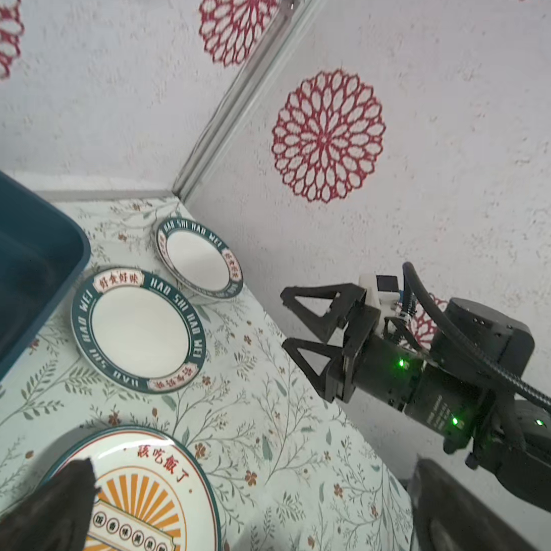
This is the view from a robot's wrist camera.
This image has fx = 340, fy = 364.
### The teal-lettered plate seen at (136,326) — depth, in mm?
About 448 millimeters from the camera.

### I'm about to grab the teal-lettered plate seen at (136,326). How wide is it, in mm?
I'd put it at 176 millimeters.

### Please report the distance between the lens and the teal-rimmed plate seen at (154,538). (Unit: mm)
Maybe 312 millimeters.

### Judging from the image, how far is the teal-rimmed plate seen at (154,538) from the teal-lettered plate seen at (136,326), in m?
Approximately 0.225 meters.

